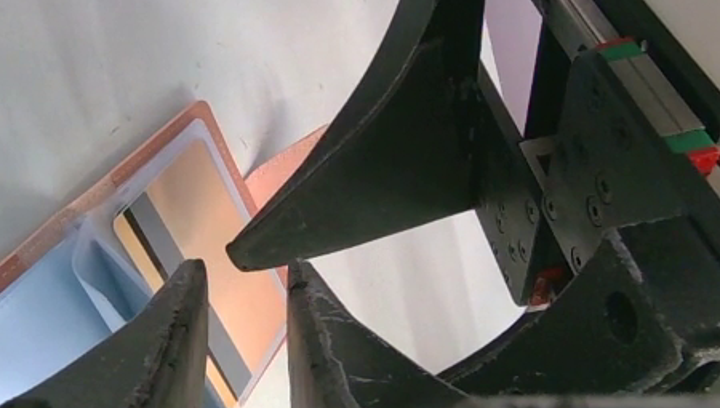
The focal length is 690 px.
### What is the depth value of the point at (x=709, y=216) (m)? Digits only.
0.109

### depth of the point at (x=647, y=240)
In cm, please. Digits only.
10.8

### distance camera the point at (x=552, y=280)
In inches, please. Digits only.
7.5

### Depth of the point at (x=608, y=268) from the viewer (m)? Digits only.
0.111

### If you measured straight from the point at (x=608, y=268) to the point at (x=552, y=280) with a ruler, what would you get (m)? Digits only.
0.081

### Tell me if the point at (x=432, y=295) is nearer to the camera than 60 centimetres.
yep

